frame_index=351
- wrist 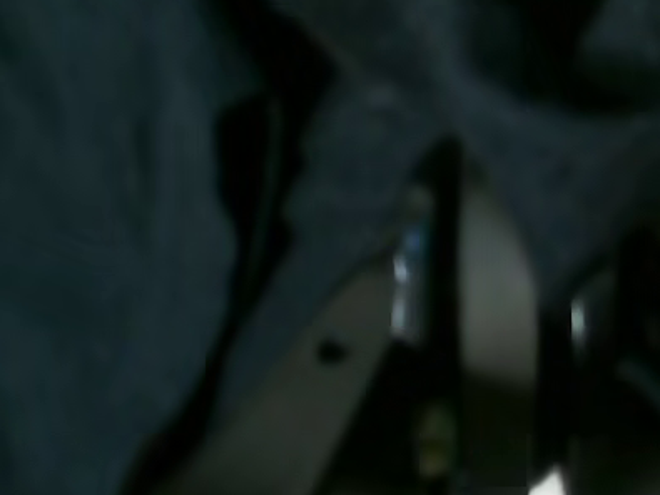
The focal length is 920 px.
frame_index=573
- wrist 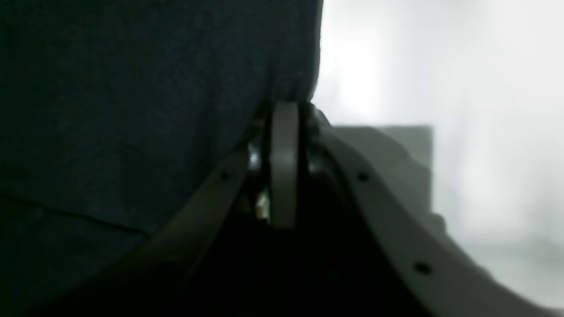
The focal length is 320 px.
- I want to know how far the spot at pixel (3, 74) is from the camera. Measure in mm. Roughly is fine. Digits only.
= 146
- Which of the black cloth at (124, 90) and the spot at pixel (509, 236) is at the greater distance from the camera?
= black cloth at (124, 90)
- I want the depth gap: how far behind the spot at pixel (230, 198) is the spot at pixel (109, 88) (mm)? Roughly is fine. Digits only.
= 59
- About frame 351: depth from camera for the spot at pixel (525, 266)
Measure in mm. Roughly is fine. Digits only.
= 95
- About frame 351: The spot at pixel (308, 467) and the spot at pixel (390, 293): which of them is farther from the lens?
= spot at pixel (390, 293)
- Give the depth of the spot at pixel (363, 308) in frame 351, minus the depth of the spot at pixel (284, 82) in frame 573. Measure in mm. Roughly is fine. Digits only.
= -27
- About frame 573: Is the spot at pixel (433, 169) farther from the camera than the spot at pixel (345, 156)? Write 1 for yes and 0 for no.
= 1
